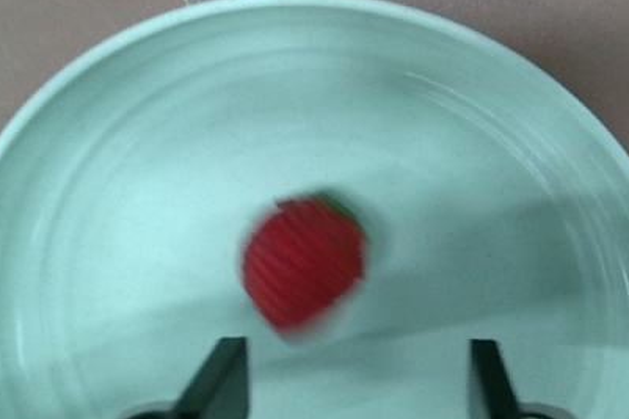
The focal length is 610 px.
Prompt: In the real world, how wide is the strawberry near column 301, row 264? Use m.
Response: I'd say 0.035 m.

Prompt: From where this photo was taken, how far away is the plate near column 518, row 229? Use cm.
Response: Looks like 17.0 cm.

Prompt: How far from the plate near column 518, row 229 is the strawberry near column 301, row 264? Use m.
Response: approx 0.060 m

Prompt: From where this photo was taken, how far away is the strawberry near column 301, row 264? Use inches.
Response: Estimated at 6.1 in.

